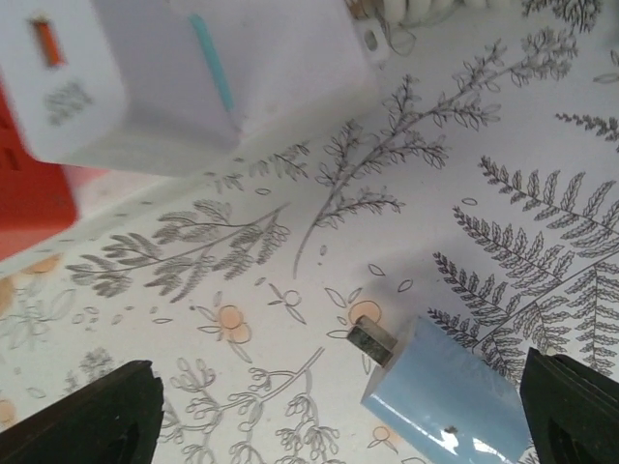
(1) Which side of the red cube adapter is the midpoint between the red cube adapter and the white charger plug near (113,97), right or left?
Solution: right
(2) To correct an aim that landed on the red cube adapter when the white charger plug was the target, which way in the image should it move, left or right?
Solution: right
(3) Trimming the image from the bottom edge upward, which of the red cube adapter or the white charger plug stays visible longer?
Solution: the white charger plug
